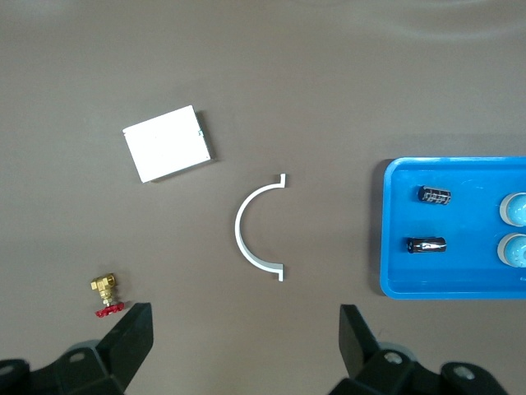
- TCP to the curved white bracket along tool axis: 17 inches
- sideways offset of the curved white bracket from fingertips: 1 inch right
